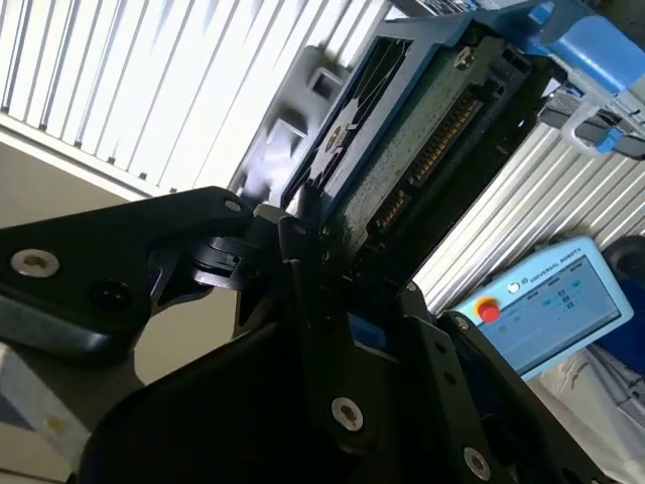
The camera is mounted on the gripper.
* **lens-to-pixel <103, 313> distance:** 6.6 cm
* **distance camera to pixel <248, 91>:** 45.9 cm
* **deeper object, pixel <492, 372> vs pixel <525, 197>:** pixel <525, 197>
* **pixel <547, 299> depth (from camera):** 59.7 cm
* **proximity winner pixel <388, 75> vs pixel <25, 288>:** pixel <25, 288>
